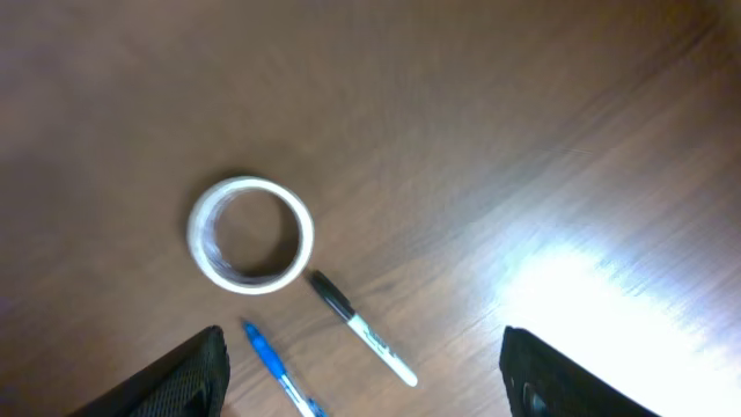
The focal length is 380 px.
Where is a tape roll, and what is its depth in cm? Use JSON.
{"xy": [243, 284], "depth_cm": 29.6}
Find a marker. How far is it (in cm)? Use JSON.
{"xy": [330, 294], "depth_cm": 31.8}
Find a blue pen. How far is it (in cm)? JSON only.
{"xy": [258, 343], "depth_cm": 31.6}
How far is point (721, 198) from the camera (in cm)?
34.7
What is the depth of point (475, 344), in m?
0.34
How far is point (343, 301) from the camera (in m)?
0.32
